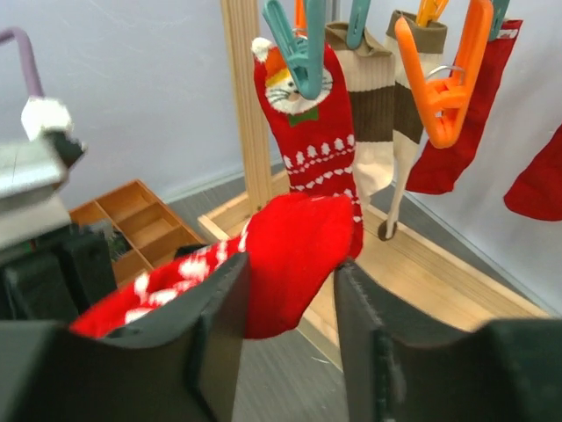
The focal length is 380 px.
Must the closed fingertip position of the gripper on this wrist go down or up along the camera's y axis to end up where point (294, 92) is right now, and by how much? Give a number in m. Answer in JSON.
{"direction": "up", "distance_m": 0.125}

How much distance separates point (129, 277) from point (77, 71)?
34.8 centimetres

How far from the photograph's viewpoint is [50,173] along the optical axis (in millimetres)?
184

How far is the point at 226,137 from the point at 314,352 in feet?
1.672

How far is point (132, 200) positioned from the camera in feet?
2.426

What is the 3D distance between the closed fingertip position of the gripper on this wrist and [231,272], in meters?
0.035

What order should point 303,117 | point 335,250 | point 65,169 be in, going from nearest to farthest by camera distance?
point 335,250 < point 65,169 < point 303,117

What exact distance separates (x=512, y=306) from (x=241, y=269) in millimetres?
520

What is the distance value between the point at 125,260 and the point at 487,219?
0.594m

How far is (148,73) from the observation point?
68.9 centimetres

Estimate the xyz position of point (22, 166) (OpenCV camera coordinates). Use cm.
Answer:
(-11.8, -2.0, 17.8)

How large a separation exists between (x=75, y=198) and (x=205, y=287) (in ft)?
2.492

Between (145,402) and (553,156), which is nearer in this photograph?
(145,402)

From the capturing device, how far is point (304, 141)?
370 mm

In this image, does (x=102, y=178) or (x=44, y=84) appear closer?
(x=44, y=84)

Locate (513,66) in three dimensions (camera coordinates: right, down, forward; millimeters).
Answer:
(311, -193, 493)

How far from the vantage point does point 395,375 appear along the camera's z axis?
0.184ft

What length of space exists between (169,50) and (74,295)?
57.7 centimetres

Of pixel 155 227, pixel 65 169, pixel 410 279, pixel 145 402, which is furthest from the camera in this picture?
pixel 155 227

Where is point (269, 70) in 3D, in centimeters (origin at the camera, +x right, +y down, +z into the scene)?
(-1.0, -12.3, 33.5)

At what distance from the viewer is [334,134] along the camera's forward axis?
36.8 cm

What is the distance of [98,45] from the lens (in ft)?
2.056

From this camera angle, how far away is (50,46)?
0.597m

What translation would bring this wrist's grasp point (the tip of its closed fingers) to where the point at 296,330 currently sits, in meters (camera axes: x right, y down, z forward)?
(0.019, 0.152, 0.396)

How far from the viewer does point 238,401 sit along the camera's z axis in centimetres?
47.8

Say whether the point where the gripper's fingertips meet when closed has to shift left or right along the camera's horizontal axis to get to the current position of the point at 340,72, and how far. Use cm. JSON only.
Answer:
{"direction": "right", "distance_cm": 4.9}

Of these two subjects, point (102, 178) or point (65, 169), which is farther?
point (102, 178)
